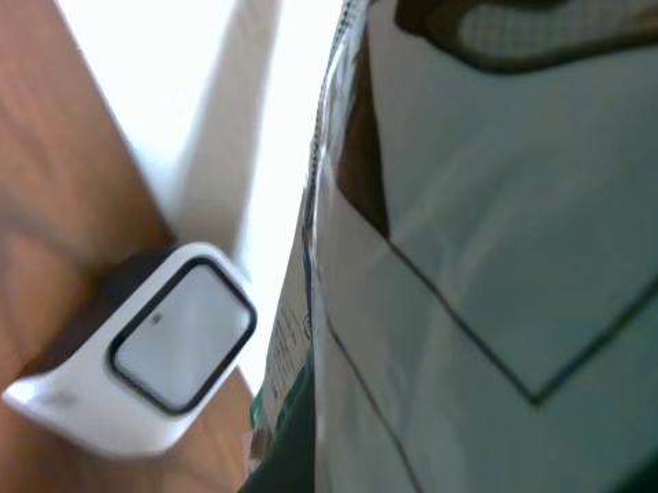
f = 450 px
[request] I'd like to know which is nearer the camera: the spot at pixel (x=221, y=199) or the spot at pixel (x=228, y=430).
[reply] The spot at pixel (x=221, y=199)
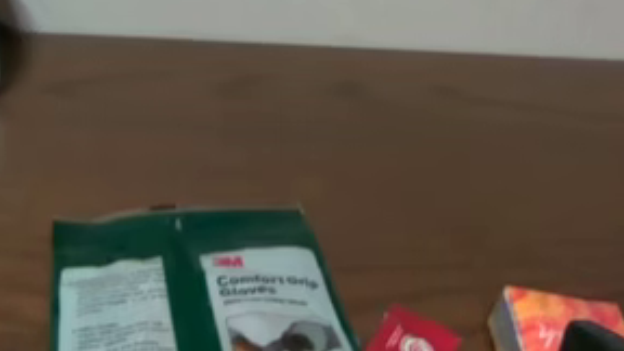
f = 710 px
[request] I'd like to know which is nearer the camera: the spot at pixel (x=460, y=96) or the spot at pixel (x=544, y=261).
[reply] The spot at pixel (x=544, y=261)
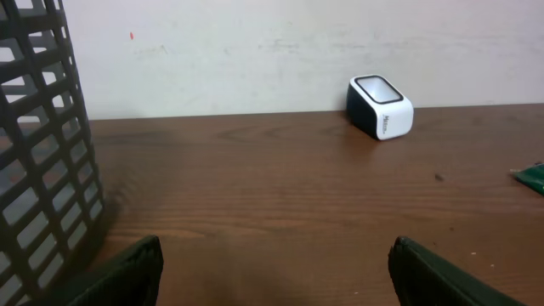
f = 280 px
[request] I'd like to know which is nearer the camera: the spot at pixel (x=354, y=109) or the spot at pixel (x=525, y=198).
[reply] The spot at pixel (x=525, y=198)
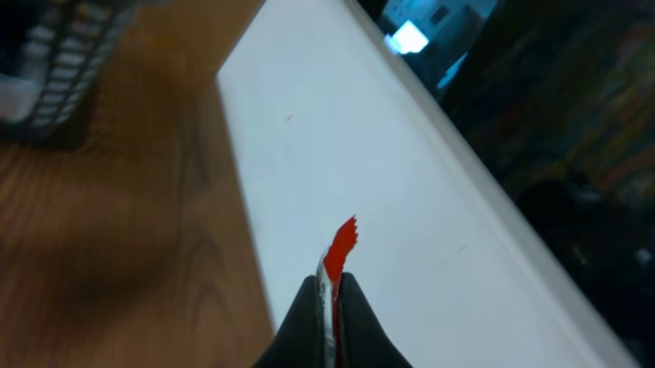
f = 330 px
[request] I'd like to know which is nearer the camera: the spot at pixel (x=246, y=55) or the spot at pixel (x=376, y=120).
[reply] The spot at pixel (x=376, y=120)
